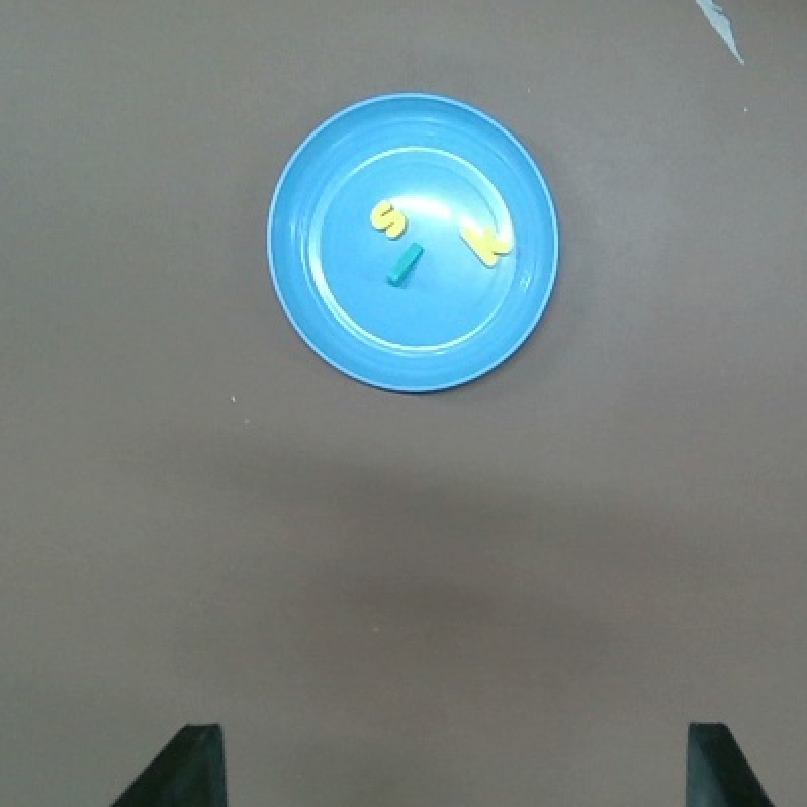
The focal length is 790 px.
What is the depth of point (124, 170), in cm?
54.8
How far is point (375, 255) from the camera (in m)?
0.55
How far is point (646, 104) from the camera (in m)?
0.54
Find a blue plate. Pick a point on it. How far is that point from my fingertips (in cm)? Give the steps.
Where the fingertips would meet: at (458, 740), depth ≈ 16.4 cm
Blue plate: at (363, 322), depth ≈ 55.5 cm
Forward = object depth - fingertip depth = 55.5 - 16.4 = 39.1 cm
Right of the fingertips ≈ -9.2 cm
Down from the fingertips ≈ -14.8 cm
Distance = √(forward² + right² + down²) = √(39.1² + (-9.2)² + (-14.8)²) = 42.8 cm
